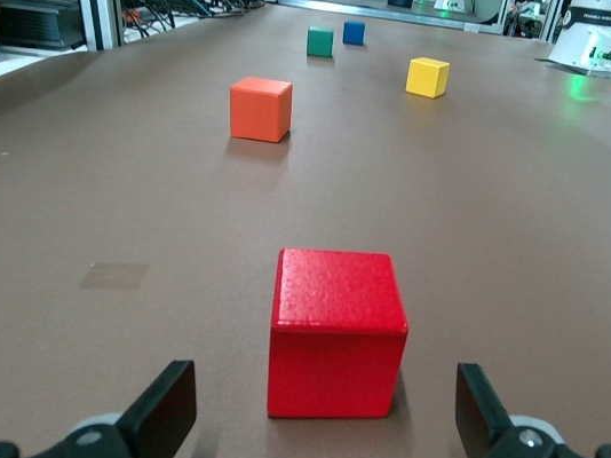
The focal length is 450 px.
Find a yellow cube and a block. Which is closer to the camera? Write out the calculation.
Yellow cube: pixel (426, 77), depth ≈ 67.4 cm
Block: pixel (340, 321), depth ≈ 15.7 cm
Comparison: 15.7 < 67.4
Closer to the camera: block
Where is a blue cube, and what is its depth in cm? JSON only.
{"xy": [352, 28], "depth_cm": 107.9}
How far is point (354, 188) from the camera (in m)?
0.36
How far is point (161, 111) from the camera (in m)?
0.47
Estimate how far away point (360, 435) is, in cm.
16.9
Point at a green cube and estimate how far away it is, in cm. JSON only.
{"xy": [319, 37], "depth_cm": 87.3}
